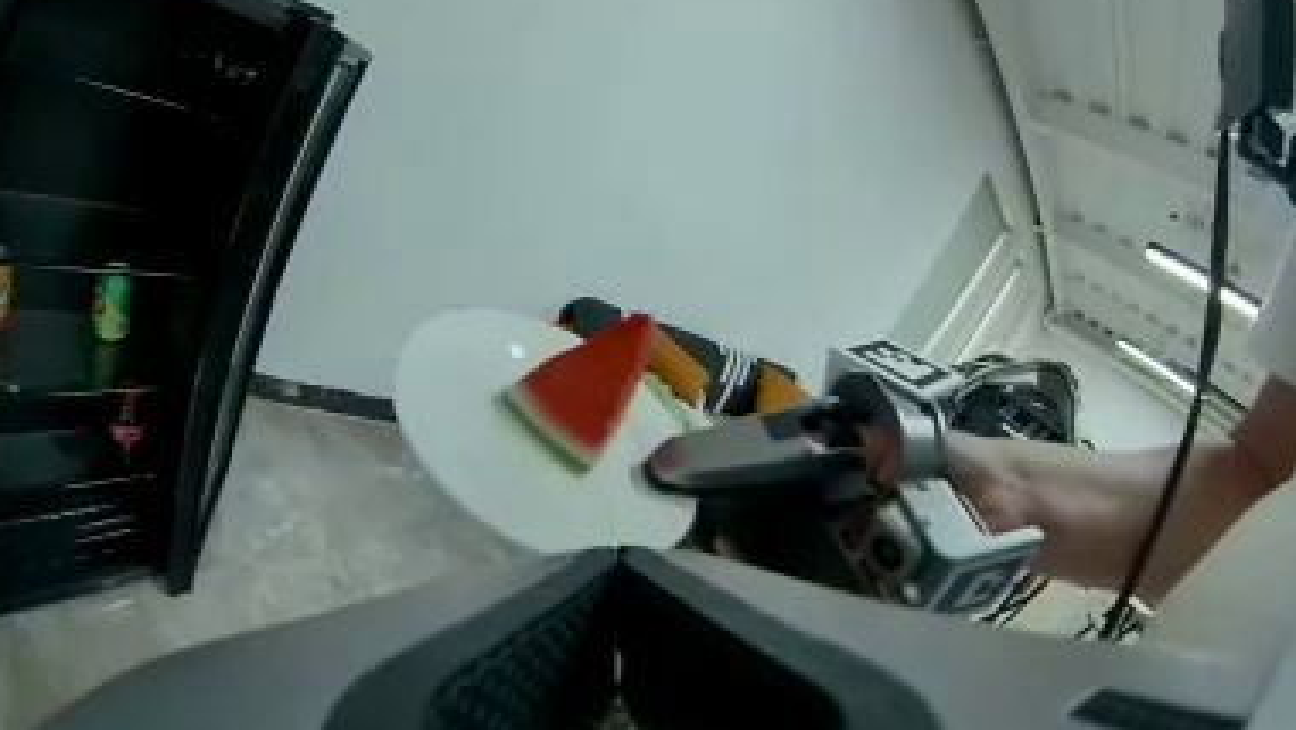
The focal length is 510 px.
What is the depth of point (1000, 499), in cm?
22.0
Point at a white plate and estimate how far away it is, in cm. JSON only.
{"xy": [458, 366], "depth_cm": 22.8}
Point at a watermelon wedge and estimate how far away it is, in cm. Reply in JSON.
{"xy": [578, 397], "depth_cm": 23.0}
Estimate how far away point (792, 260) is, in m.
2.290
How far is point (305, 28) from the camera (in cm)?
51.3
